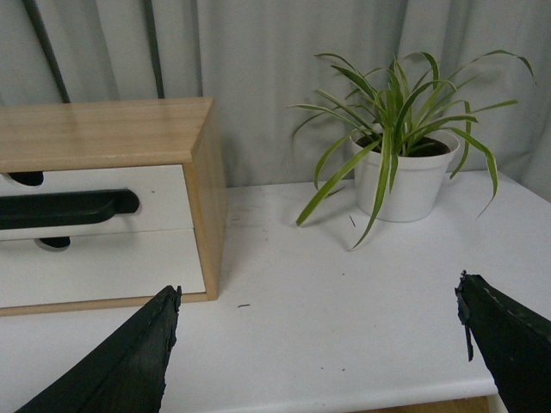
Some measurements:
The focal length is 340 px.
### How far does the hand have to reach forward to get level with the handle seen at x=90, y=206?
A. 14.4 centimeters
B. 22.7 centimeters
B

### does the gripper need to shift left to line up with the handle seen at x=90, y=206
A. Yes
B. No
A

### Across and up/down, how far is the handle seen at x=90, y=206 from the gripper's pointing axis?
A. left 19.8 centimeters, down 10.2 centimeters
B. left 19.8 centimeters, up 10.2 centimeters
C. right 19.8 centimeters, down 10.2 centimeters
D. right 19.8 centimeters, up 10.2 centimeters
A

